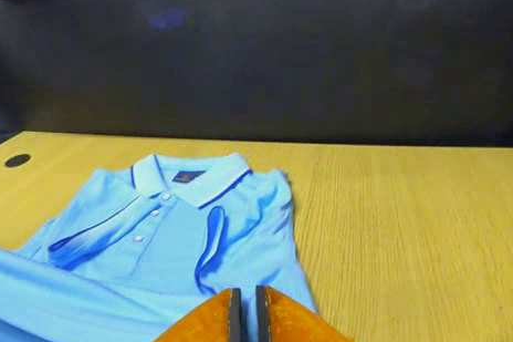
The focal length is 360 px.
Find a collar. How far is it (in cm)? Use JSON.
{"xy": [226, 169], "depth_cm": 48.8}
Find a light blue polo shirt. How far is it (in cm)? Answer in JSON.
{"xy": [171, 230], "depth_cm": 37.7}
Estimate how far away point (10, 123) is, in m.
0.660
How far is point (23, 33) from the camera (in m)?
0.542
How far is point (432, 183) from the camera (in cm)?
42.9
